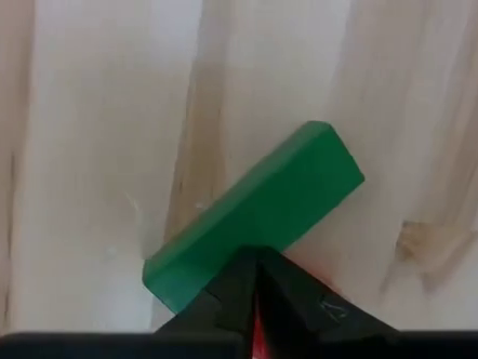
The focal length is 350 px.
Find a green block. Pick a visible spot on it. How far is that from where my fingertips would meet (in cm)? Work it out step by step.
Where the fingertips would meet: at (256, 259), depth ≈ 11.0 cm
Green block: at (299, 183), depth ≈ 10.5 cm
Forward = object depth - fingertip depth = 10.5 - 11.0 = -0.5 cm
Right of the fingertips ≈ 1.2 cm
Down from the fingertips ≈ -2.3 cm
Distance = √(forward² + right² + down²) = √((-0.5)² + 1.2² + (-2.3)²) = 2.6 cm
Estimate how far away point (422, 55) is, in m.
0.117
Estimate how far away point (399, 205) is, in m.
0.132
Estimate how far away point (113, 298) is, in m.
0.118
